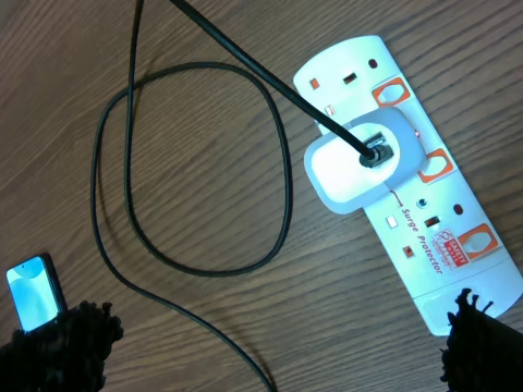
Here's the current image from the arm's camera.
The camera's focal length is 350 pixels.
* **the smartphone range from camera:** 39.7 cm
